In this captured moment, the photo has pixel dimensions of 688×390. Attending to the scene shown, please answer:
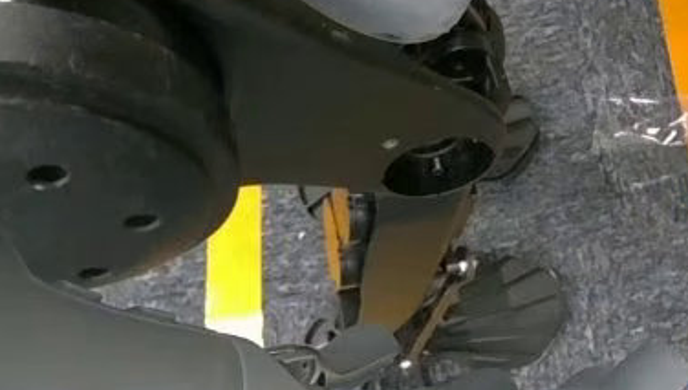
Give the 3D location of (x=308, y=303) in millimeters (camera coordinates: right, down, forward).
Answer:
(-32, 109, 819)

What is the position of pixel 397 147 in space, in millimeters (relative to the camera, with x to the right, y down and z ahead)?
(22, -19, 312)

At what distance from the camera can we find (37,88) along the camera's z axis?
0.177m

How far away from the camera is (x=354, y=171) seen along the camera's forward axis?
32.4 centimetres

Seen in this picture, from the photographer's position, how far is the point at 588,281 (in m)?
0.689

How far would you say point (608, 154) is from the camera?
0.725 m

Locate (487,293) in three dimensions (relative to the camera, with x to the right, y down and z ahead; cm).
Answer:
(13.2, 8.9, 70.5)

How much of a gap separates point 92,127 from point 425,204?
0.692 ft

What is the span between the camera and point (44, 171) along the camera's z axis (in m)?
0.197

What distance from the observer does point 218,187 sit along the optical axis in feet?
0.730

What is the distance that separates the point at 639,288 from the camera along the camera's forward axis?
2.188ft

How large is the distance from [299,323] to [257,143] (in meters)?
0.553

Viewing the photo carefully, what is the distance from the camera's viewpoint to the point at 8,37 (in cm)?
17.6

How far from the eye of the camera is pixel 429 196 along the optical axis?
366 millimetres

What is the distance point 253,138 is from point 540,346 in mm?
473
